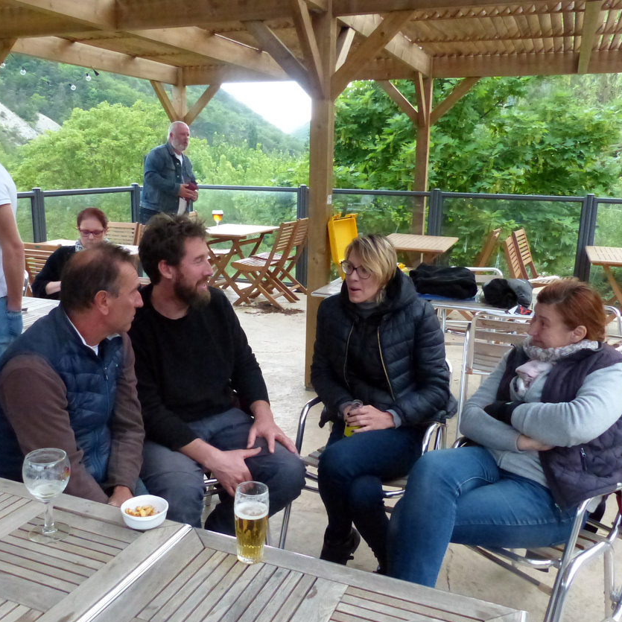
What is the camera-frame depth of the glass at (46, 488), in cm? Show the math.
Edges: (46, 448), (46, 543)
Real size parallel to the image plane ≈ 19.8 cm
Size in the image = 543 − 448 = 95 px
Focal length ≈ 670 px
Distance from the camera = focal length × real size ÷ size in the image = 670 × 19.8 ÷ 95 = 139.6 cm
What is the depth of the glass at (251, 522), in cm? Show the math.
Edges: (251, 480), (251, 564)
Real size parallel to the image plane ≈ 16.4 cm
Size in the image = 564 − 480 = 84 px
Distance from the camera = focal length × real size ÷ size in the image = 670 × 16.4 ÷ 84 = 130.8 cm
